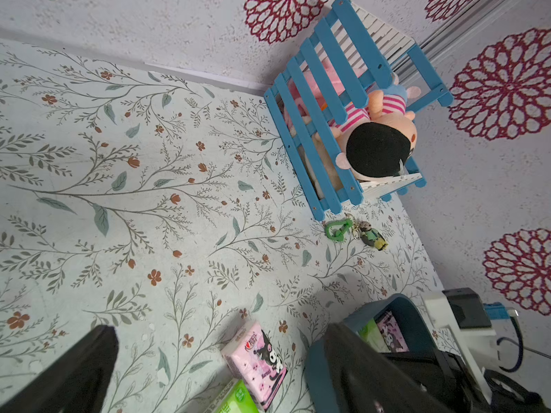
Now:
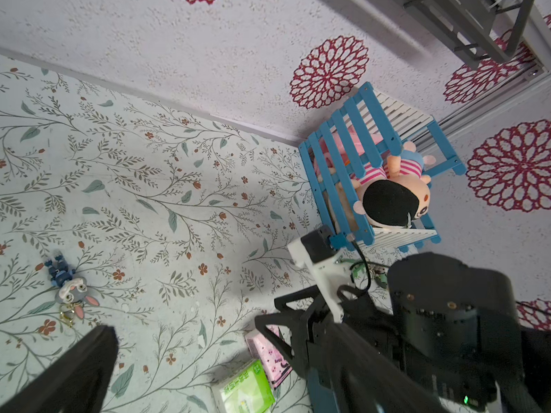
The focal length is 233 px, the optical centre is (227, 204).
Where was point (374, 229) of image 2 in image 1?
[362, 185]
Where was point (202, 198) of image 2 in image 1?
[143, 179]
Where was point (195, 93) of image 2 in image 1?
[115, 33]
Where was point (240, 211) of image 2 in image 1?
[198, 188]
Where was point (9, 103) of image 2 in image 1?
out of view
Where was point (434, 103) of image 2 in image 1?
[414, 22]
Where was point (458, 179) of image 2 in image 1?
[439, 112]
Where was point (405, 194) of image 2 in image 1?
[395, 136]
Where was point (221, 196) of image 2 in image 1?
[170, 173]
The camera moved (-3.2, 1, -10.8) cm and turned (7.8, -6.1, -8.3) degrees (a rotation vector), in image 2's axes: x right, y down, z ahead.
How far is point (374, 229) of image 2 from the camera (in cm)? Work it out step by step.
Same point in image 1: (362, 185)
Lens distortion: small
Without the rotation = (362, 185) rotated by (-7.8, 6.1, 8.3) degrees = (397, 240)
Shift in x = 397 - 374 = 23 px
Pixels from centre = 397 - 227 = 170 px
Depth = (focal length · move right - pixels from centre · move ahead) / shift = (233 · (-3.2) - 170 · (-10.8)) / 23 = (-745.6 - (-1836)) / 23 = 1090.4 / 23 = 47.4 cm
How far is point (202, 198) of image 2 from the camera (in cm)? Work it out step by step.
Same point in image 1: (143, 179)
Lens distortion: small
Without the rotation = (143, 179) rotated by (-7.8, 6.1, 8.3) degrees = (173, 201)
Shift in x = 173 - 202 = -29 px
Pixels from centre = 173 - 227 = -54 px
Depth = (focal length · move right - pixels from centre · move ahead) / shift = (233 · (-3.2) - (-54) · (-10.8)) / (-29) = (-745.6 - 583.2) / (-29) = -1328.8 / (-29) = 45.8 cm
